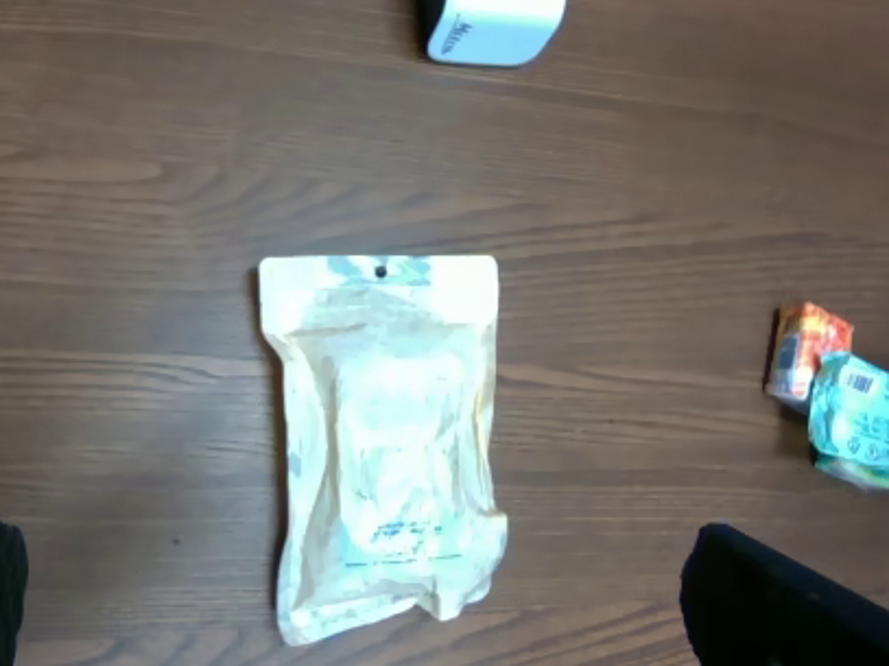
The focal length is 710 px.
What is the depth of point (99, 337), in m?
0.427
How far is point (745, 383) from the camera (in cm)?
54.7
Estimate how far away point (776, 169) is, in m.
0.593
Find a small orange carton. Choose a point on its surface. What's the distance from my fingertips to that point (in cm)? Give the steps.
Where the fingertips would meet: at (338, 552), depth ≈ 9.5 cm
Small orange carton: at (811, 333), depth ≈ 53.8 cm
Ahead = object depth - fingertip depth = 53.8 - 9.5 = 44.3 cm
Right of the fingertips ≈ 35.7 cm
Down from the fingertips ≈ -0.9 cm
Distance = √(ahead² + right² + down²) = √(44.3² + 35.7² + (-0.9)²) = 56.9 cm
